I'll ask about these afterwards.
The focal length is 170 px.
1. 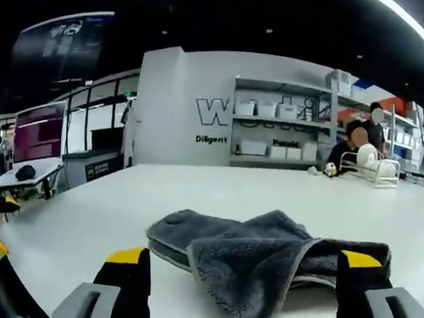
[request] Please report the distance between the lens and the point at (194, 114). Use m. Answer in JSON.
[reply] {"estimate_m": 2.88}
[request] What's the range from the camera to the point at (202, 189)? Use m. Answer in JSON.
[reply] {"estimate_m": 0.68}
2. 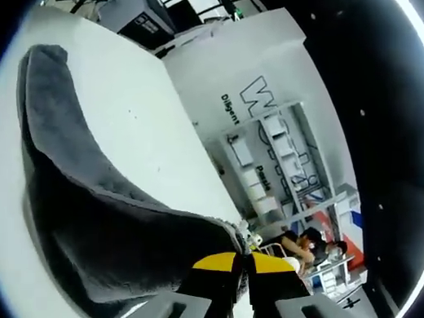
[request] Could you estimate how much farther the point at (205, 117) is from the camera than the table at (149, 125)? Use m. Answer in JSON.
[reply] {"estimate_m": 2.16}
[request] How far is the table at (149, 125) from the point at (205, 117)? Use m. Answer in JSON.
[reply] {"estimate_m": 2.23}
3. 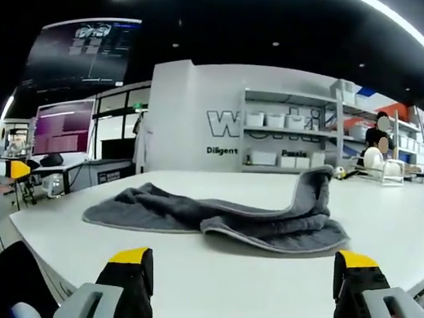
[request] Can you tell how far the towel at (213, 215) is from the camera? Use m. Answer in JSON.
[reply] {"estimate_m": 0.30}
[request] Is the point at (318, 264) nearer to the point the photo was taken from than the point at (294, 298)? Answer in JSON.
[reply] {"estimate": false}
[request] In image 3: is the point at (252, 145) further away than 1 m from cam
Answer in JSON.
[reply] {"estimate": true}
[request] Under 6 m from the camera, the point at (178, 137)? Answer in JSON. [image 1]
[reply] {"estimate": true}
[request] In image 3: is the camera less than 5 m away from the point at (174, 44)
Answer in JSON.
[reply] {"estimate": true}
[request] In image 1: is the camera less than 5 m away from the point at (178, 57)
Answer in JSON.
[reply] {"estimate": true}
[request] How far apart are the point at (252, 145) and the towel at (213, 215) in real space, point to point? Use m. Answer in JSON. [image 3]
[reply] {"estimate_m": 2.71}
